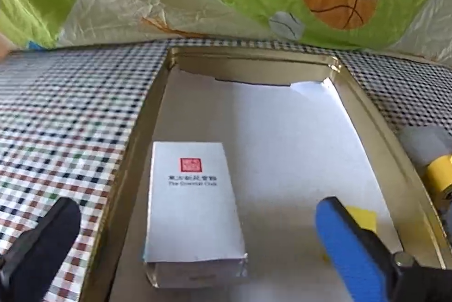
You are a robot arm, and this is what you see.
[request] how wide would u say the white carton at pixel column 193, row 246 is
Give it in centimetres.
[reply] 3.9
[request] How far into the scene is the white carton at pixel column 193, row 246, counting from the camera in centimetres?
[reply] 10.4
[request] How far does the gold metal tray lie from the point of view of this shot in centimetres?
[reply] 14.2
